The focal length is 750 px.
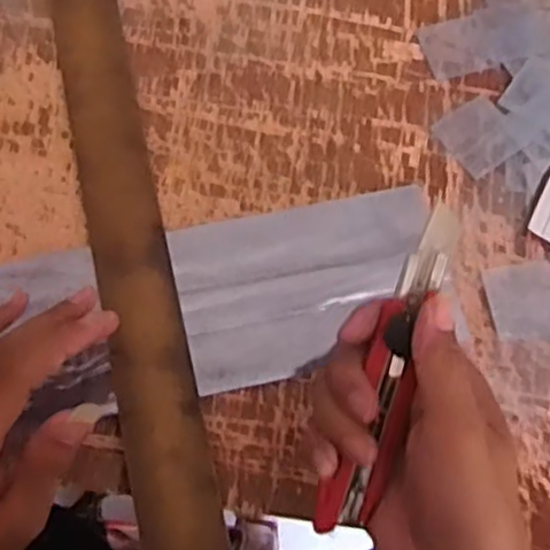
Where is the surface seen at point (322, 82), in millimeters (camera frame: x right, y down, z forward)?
(33, -135, 524)

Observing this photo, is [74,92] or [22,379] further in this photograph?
[74,92]

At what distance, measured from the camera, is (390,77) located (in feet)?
1.752

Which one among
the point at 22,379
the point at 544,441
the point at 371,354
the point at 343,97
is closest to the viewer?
the point at 22,379

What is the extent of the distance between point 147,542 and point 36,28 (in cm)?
34.9

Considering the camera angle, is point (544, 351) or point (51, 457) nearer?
point (51, 457)

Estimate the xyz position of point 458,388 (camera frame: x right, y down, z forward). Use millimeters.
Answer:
(83, 51, 352)

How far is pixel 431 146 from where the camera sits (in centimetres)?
51.8

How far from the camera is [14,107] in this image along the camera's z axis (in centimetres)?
49.1

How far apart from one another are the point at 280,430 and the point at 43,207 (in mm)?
206

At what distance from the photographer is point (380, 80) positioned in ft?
1.745

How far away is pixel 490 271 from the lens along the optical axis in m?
0.495

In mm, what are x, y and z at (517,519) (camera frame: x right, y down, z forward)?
(107, 108, 350)

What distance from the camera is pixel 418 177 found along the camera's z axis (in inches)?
20.09

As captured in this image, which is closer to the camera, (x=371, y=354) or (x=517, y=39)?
(x=371, y=354)

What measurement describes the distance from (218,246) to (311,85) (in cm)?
13.8

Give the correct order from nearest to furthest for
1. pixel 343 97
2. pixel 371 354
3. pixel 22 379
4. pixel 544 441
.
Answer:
pixel 22 379, pixel 371 354, pixel 544 441, pixel 343 97

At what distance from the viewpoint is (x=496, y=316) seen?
0.486m

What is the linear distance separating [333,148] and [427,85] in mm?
86

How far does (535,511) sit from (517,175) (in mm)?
212

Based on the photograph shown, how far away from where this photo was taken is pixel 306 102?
518mm

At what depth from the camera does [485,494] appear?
1.124 feet

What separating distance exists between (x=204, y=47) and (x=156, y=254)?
0.160 m
